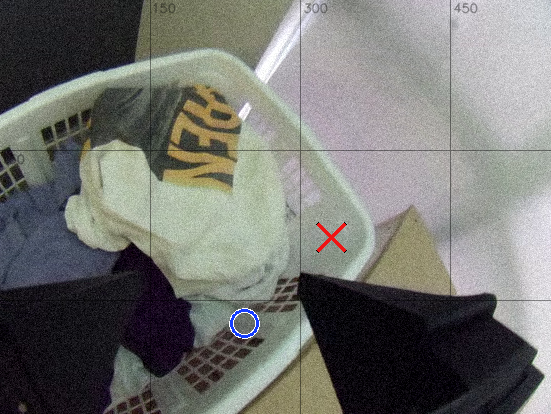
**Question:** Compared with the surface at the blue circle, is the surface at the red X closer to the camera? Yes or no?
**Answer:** No

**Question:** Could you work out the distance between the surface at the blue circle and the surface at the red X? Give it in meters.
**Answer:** Approx. 0.189m

